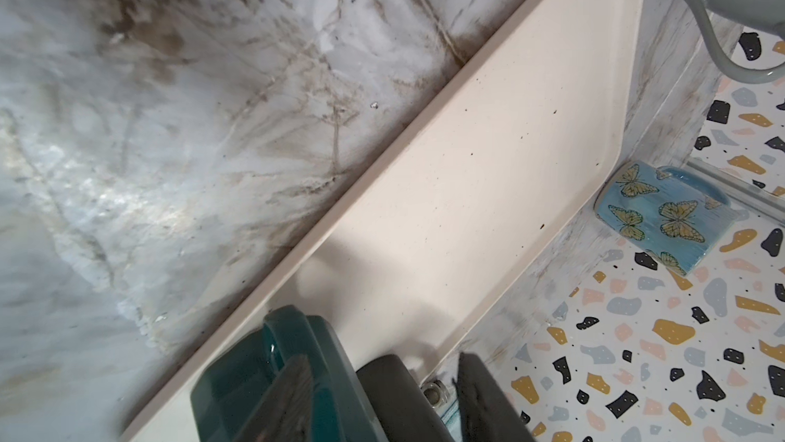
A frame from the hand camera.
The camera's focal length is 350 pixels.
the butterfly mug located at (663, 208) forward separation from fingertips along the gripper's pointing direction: 10.6 in
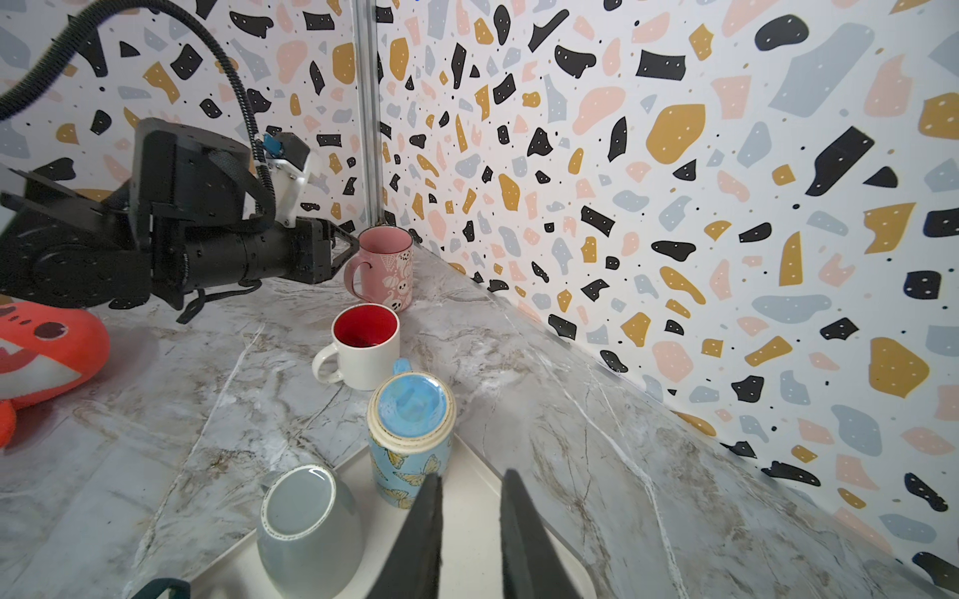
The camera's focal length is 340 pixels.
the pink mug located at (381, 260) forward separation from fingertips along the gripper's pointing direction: 16.3 in
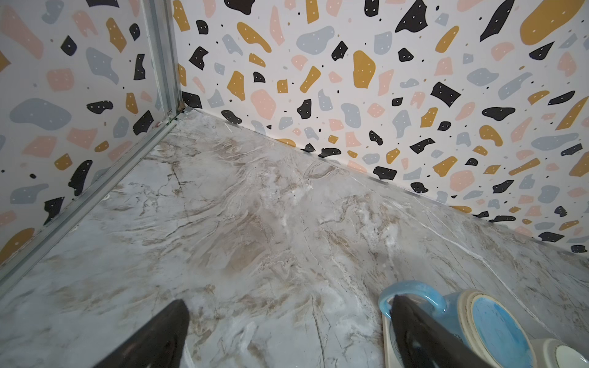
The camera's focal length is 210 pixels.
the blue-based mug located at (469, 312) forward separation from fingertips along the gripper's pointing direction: 2.9 in
